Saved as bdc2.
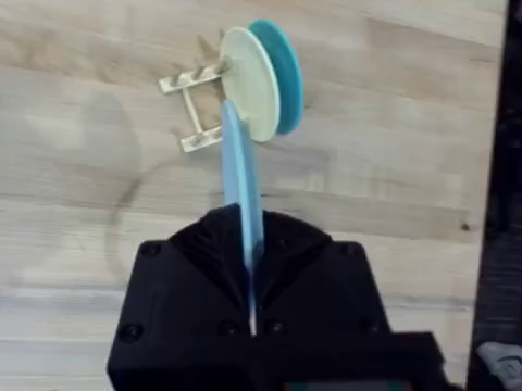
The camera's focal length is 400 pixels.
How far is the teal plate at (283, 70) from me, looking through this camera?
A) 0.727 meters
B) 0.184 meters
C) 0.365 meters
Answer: C)
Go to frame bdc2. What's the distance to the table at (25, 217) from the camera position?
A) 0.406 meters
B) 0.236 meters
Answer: A)
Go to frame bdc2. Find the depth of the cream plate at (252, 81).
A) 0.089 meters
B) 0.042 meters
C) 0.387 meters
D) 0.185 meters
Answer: C)
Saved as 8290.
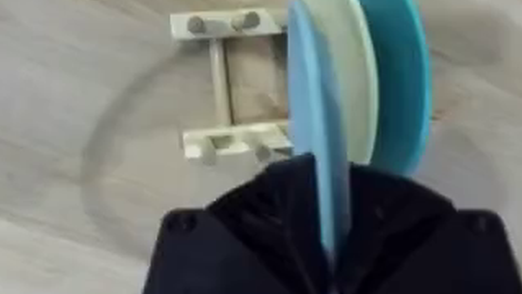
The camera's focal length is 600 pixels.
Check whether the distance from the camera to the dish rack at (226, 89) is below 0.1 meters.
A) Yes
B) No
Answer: B)
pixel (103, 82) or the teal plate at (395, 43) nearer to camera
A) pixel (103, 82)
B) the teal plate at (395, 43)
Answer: B)
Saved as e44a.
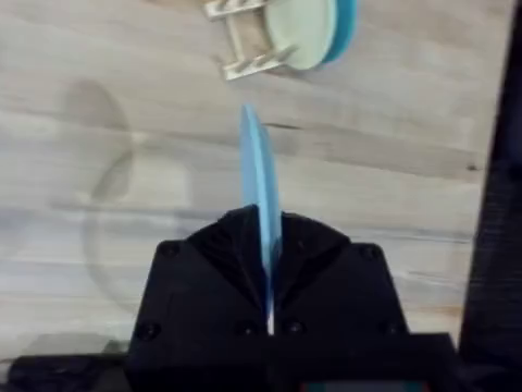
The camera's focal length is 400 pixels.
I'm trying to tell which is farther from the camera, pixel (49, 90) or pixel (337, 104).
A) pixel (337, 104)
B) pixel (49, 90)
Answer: A)
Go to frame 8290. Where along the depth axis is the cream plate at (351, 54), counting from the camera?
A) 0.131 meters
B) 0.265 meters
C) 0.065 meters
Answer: B)
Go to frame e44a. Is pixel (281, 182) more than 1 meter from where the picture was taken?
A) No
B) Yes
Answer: A)
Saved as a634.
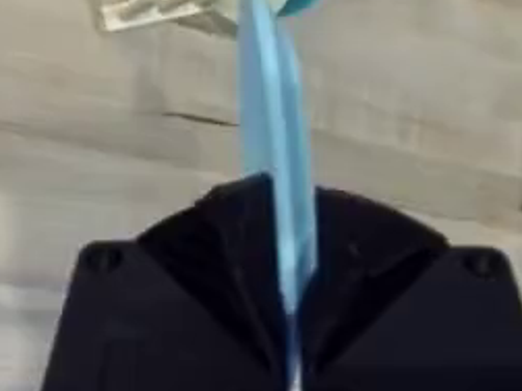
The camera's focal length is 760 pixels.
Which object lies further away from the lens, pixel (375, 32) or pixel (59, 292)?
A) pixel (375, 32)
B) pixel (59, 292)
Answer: A)
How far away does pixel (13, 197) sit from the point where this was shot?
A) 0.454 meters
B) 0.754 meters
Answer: A)
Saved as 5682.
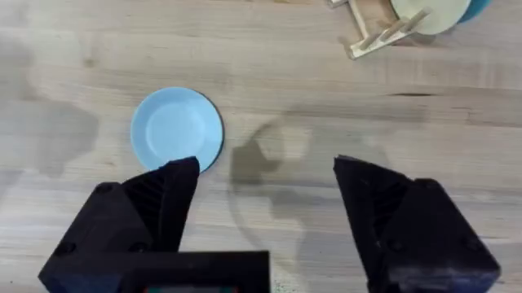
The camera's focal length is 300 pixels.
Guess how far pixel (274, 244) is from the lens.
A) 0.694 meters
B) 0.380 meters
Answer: B)
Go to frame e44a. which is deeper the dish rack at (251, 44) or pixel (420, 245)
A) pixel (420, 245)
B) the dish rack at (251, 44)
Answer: A)
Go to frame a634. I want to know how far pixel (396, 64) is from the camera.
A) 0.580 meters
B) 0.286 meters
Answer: A)
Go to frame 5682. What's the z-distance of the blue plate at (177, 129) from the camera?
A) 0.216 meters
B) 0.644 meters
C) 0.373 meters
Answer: C)
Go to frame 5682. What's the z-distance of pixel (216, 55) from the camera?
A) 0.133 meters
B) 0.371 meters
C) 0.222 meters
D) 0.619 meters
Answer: B)
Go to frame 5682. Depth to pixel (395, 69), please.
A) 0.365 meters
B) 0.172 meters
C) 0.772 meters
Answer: A)
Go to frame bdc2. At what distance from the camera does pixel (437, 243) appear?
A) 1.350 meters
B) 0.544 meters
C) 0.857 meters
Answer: B)
